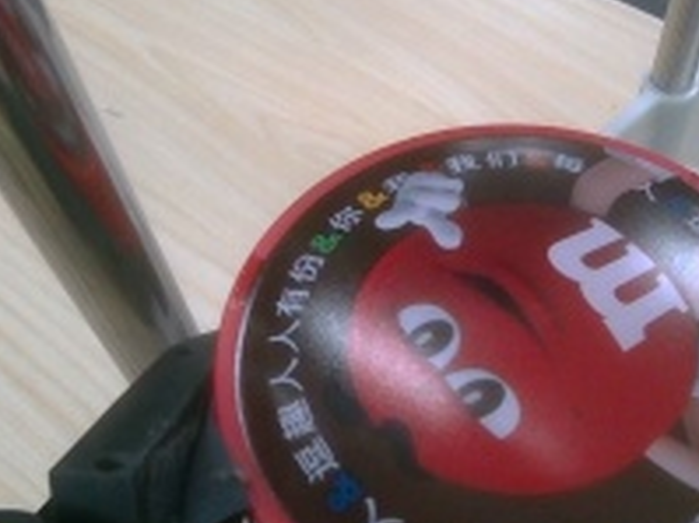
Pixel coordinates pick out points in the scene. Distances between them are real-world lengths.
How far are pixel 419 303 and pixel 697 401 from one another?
3.0 cm

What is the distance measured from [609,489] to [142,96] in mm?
306

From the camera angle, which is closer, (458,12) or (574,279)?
(574,279)

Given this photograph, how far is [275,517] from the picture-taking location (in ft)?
0.231

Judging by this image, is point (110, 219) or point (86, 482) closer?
point (86, 482)

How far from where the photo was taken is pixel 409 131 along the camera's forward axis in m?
0.310

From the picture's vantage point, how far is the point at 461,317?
8.1cm

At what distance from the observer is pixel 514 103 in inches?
12.33

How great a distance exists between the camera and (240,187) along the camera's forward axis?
0.994 feet

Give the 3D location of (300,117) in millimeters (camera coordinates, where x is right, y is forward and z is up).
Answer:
(-19, 322, 58)

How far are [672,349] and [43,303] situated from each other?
0.248 meters

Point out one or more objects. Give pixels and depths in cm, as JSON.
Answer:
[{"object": "round red printed tin", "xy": [535, 412], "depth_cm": 7.4}]

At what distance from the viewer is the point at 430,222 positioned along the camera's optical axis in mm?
88

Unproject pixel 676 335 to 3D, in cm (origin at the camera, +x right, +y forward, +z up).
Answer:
(3.5, 7.7, -0.8)

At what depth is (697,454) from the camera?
0.070 meters

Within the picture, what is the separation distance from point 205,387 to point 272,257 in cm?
1.6

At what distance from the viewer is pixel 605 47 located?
32.8 cm

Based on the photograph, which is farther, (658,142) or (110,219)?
(658,142)
